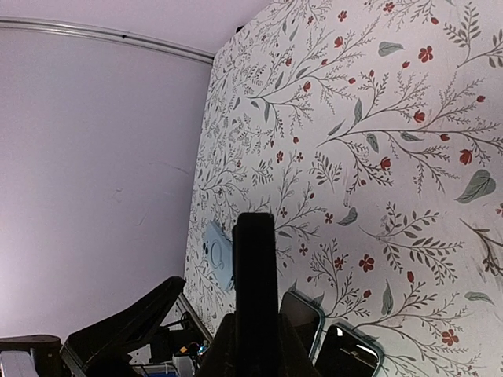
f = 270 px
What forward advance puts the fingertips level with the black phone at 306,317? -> 12.4 cm
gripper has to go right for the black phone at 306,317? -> Yes
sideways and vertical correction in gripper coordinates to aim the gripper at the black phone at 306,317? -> Right by 6.0 cm, then down by 16.4 cm
